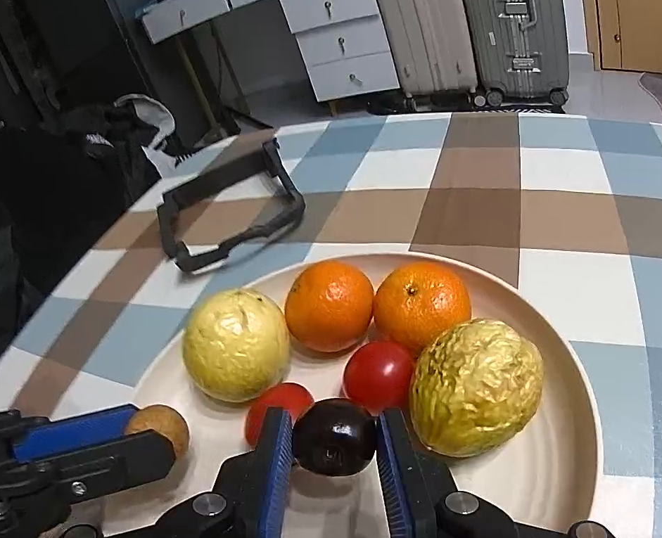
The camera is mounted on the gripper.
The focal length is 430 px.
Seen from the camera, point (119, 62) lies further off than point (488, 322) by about 149.6 cm.
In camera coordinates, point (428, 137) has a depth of 36.2 cm.
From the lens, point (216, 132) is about 202.0 cm away.
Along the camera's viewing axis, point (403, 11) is 131.7 cm out.
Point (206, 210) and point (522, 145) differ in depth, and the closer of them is point (522, 145).
